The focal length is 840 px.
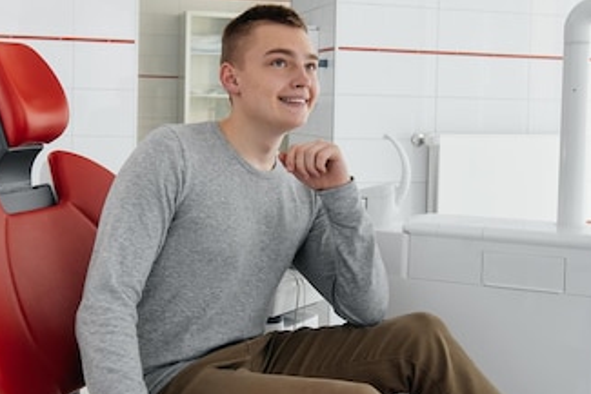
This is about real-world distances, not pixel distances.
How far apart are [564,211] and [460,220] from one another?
242 mm

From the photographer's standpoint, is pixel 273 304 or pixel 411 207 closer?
pixel 273 304

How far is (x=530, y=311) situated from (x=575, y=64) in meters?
0.58

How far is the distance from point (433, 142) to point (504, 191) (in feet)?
1.36

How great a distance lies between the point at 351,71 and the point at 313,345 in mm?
2216

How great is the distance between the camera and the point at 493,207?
3.92 metres

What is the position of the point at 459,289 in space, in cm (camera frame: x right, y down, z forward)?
(38, 22, 200)

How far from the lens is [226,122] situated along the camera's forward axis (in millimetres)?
1740

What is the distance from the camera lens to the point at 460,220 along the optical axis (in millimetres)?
2066

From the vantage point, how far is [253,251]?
1626 millimetres

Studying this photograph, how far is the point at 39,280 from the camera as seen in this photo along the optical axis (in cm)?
144

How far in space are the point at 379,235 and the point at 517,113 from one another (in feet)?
7.20

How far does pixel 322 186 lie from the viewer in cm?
165

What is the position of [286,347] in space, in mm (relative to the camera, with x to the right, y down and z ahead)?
(-19, 303, 1711)

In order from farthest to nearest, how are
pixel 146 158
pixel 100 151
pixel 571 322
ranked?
pixel 100 151
pixel 571 322
pixel 146 158

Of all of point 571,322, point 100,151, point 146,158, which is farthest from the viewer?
point 100,151

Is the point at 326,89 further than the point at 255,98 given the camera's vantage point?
Yes

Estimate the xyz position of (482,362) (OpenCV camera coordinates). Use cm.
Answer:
(44, 39, 200)

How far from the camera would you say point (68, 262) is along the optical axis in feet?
5.05

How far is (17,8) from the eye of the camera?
334cm

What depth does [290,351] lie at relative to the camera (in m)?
1.71

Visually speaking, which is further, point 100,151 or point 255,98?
point 100,151

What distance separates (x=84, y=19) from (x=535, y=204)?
2.23m
